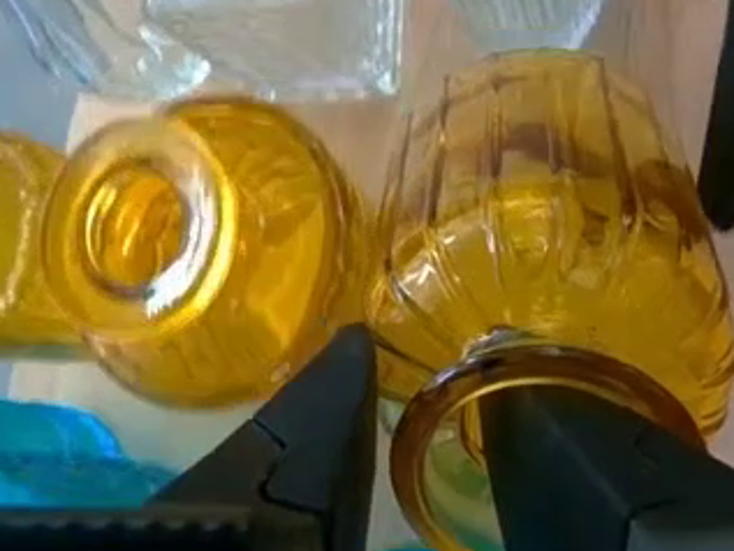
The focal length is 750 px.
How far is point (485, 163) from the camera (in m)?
0.111
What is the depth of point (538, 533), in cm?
7.7
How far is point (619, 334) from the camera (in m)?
0.101
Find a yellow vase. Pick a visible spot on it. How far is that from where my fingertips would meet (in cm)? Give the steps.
Where the fingertips would meet: pixel (437, 362), depth ~ 11.0 cm
Yellow vase: pixel (207, 246), depth ~ 14.2 cm
Forward = object depth - fingertip depth = 14.2 - 11.0 = 3.2 cm
Right of the fingertips ~ -4.1 cm
Down from the fingertips ~ -1.6 cm
Straight-line distance = sqrt(forward**2 + right**2 + down**2) = sqrt(3.2**2 + (-4.1)**2 + (-1.6)**2) = 5.4 cm
